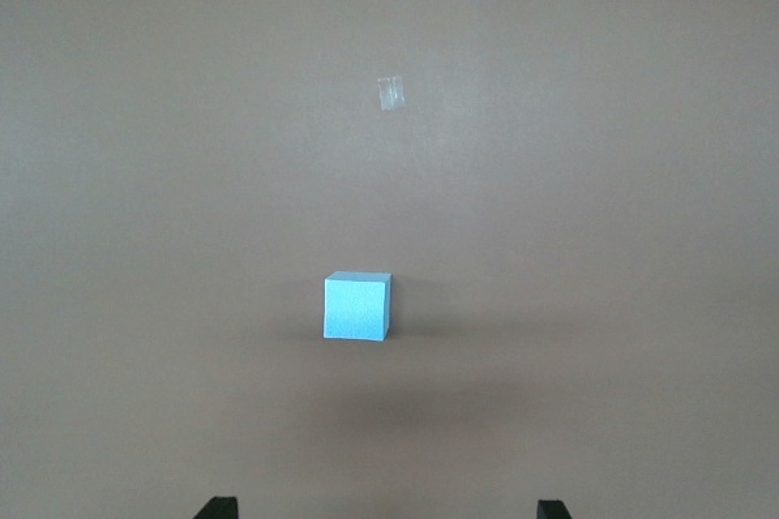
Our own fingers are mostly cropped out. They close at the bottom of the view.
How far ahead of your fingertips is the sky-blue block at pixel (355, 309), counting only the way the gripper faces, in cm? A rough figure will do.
32
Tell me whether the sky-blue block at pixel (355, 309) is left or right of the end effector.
left
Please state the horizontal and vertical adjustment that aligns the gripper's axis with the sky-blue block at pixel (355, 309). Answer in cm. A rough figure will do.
5 to the left; 4 up
